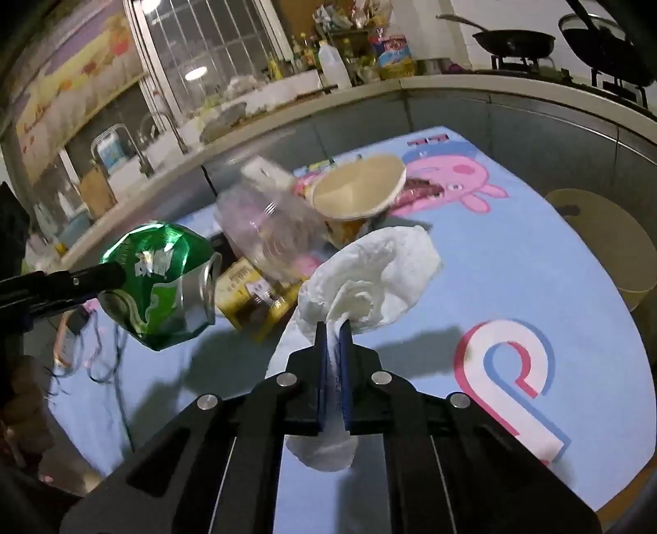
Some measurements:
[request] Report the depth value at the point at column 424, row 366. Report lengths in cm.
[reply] 14
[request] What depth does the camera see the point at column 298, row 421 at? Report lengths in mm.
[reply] 61
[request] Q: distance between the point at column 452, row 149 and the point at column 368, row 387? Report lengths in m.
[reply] 0.39
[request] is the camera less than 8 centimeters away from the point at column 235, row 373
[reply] no
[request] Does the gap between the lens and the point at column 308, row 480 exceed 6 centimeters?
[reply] yes
